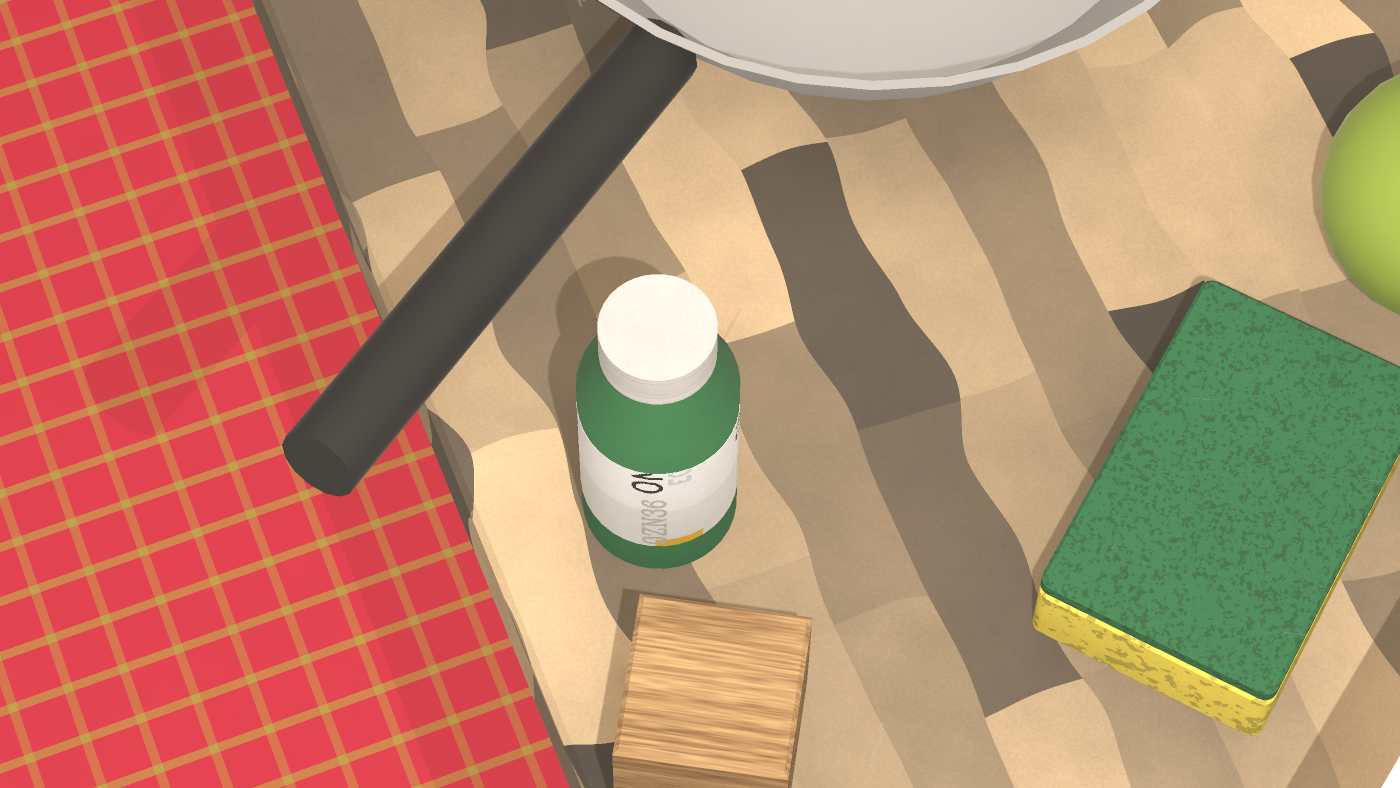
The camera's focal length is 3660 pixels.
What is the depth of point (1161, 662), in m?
0.956
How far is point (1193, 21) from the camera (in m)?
1.069
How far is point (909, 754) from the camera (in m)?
0.966
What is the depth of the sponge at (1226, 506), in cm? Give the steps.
Actual size ≈ 10.8 cm
Endpoints: (1138, 680), (1317, 329)
Size in pixels = √((1317 - 1138)² + (680 - 329)²) = 394 px
Distance = focal length × actual size / size in pixels = 3660 × 10.8 / 394 = 100.3 cm
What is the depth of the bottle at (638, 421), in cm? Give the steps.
Actual size ≈ 4.1 cm
Endpoints: (577, 421), (739, 421)
Size in pixels = 739 - 577 = 162 px
Distance = focal length × actual size / size in pixels = 3660 × 4.1 / 162 = 92.6 cm
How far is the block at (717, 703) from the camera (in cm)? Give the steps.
Actual size ≈ 4.6 cm
Endpoints: (623, 690), (801, 715)
Size in pixels = √((801 - 623)² + (715 - 690)²) = 180 px
Distance = focal length × actual size / size in pixels = 3660 × 4.6 / 180 = 93.5 cm
